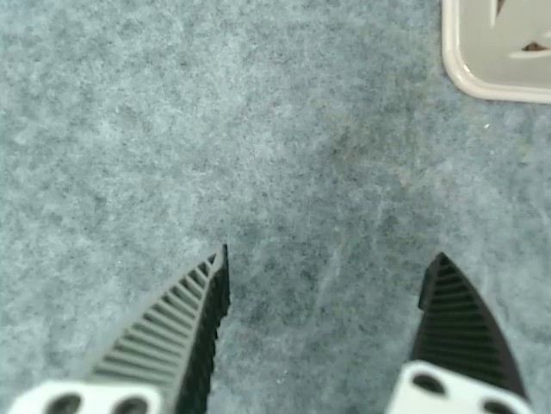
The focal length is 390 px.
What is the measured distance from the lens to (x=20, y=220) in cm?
16.0

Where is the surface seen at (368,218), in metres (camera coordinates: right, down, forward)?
(0.041, 0.003, 0.168)

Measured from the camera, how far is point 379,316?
6.49 inches

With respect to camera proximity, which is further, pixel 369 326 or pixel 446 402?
pixel 369 326

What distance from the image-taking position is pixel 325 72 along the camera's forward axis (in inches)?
6.75

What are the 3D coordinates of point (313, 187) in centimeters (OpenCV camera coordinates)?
(1.7, -1.0, 16.7)

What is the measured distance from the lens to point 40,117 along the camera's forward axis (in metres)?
0.163

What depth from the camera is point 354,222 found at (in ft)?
0.549

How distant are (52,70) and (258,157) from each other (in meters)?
0.094

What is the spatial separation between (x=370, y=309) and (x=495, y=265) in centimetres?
5.8

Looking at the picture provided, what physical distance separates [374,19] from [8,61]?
0.159 m

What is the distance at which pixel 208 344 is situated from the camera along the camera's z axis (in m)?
0.104

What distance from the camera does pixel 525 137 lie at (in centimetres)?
17.4

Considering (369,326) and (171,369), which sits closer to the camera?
(171,369)

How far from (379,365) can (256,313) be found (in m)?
0.056

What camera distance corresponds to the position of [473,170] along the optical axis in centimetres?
17.2

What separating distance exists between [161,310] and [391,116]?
127 millimetres

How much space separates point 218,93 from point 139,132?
37 millimetres

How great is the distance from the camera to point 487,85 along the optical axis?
0.173 meters

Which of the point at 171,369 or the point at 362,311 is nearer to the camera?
the point at 171,369

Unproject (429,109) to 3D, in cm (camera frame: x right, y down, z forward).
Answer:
(6.9, -4.5, 17.3)
